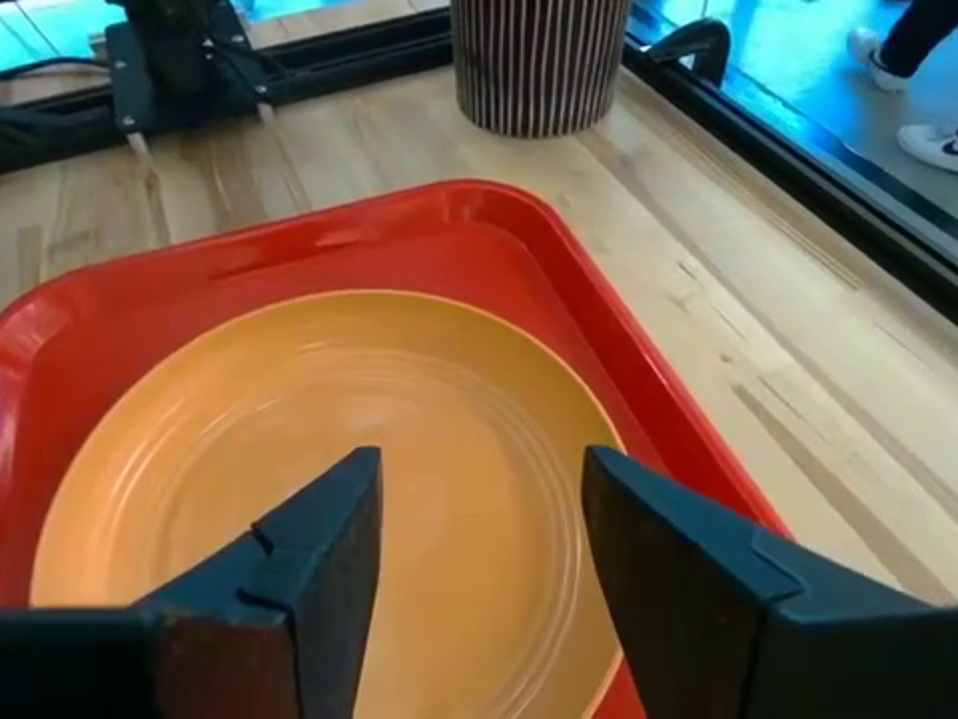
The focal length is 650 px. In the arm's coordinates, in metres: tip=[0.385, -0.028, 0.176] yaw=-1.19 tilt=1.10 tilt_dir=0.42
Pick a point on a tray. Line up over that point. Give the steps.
Tray: pixel (0, 360)
Going straight down, the gripper lands: below the image
Gap right in the image ≈ -0.256 m
Gap up in the image ≈ 0.178 m
Image right, in the arm's axes = (cos(yaw), sin(yaw)) = (cos(-1.19), sin(-1.19)) = (0.372, -0.928)
Image up, in the arm's axes = (-sin(yaw), cos(yaw)) = (0.928, 0.372)
Move = gap right × image right + gap up × image up = -0.256 × (0.372, -0.928) + 0.178 × (0.928, 0.372) = (0.070, 0.304) m
New position = tip + move = (0.385, -0.028) + (0.070, 0.304) = (0.455, 0.276) m
Distance to move = √(0.070² + 0.304²) = 0.312 m
Lined up to begin with (within 0.02 m)? 0.312 ≥ 0.02, so no
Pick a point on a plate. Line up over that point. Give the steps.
Plate: pixel (280, 460)
Going straight down, the gripper lands: below the image
Gap right in the image ≈ -0.094 m
Gap up in the image ≈ 0.117 m
Image right, in the arm's axes = (cos(yaw), sin(yaw)) = (cos(-1.19), sin(-1.19)) = (0.372, -0.928)
Image up, in the arm's axes = (-sin(yaw), cos(yaw)) = (0.928, 0.372)
Move = gap right × image right + gap up × image up = -0.094 × (0.372, -0.928) + 0.117 × (0.928, 0.372) = (0.074, 0.131) m
New position = tip + move = (0.385, -0.028) + (0.074, 0.131) = (0.459, 0.103) m
Distance to move = √(0.074² + 0.131²) = 0.150 m
Lined up to begin with (within 0.02 m)? 0.150 ≥ 0.02, so no
